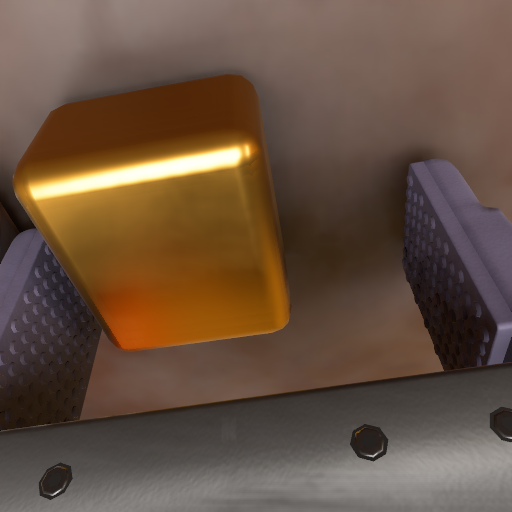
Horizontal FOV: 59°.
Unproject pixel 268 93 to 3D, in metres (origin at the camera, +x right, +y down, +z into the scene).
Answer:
(0.003, -0.039, 0.109)

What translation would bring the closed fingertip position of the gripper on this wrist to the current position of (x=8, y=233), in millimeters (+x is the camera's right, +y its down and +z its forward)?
(-61, -4, -9)

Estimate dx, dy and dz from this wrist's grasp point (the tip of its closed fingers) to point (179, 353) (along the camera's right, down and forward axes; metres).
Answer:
(-0.025, 0.041, 0.048)

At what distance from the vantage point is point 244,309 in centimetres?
11.1

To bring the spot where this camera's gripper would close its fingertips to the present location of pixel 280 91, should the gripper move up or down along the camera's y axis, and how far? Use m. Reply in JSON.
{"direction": "up", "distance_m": 0.037}

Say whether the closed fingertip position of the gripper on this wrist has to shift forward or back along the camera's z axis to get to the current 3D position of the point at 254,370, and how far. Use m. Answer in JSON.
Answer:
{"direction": "forward", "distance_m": 0.059}

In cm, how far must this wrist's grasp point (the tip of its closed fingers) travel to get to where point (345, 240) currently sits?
3.5

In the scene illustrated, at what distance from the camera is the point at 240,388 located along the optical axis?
0.199 meters

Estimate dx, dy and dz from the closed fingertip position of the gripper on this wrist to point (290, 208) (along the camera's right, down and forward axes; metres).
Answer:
(0.015, -0.011, 0.002)

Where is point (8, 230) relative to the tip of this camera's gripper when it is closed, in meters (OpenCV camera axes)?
(-0.061, -0.004, -0.008)

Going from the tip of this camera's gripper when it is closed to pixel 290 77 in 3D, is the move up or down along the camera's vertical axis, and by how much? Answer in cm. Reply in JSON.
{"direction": "up", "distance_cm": 3.9}

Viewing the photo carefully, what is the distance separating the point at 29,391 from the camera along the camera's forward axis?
102 millimetres

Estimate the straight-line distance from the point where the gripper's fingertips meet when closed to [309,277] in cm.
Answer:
3.3

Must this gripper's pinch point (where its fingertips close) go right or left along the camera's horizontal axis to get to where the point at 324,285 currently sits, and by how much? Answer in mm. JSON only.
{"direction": "right", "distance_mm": 29}

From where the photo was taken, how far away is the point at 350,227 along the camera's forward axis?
0.455 ft

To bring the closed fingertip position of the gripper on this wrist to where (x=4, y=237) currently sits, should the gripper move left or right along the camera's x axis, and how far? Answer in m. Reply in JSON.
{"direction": "left", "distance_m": 0.061}

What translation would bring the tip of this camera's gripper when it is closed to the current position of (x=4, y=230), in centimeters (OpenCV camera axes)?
(-6.1, -0.4, -1.0)
